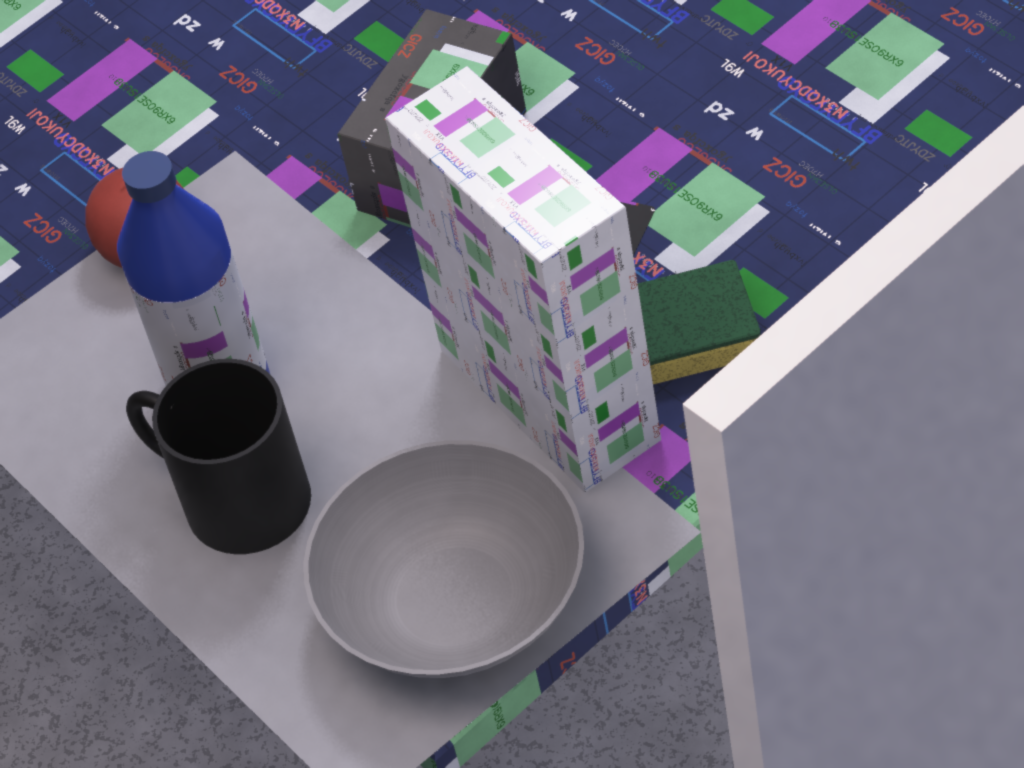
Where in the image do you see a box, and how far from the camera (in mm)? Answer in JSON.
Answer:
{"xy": [528, 276], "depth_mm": 1671}

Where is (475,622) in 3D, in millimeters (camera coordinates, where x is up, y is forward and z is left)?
(-143, 1760, 22)

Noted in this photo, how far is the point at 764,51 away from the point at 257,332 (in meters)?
0.417

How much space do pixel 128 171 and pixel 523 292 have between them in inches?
9.84

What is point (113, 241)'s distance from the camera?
1932 mm

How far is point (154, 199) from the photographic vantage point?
174.2cm

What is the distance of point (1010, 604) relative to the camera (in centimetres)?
138.8

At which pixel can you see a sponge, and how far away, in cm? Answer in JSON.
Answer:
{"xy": [696, 320], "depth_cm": 185.2}

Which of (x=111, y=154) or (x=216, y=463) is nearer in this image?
(x=216, y=463)

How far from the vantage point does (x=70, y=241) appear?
6.563 feet

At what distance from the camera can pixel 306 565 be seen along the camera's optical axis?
5.734 feet

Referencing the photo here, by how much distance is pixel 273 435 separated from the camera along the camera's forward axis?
5.763 feet

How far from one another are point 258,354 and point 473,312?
0.159 meters

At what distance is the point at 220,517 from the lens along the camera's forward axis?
1.789 metres

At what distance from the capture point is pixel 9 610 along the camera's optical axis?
285.3 centimetres

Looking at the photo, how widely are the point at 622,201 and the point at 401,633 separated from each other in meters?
0.361

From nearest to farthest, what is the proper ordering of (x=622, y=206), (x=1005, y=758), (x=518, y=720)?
(x=1005, y=758), (x=622, y=206), (x=518, y=720)

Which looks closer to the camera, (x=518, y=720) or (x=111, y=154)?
(x=111, y=154)

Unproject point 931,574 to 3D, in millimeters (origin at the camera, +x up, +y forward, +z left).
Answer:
(-84, 1302, -186)
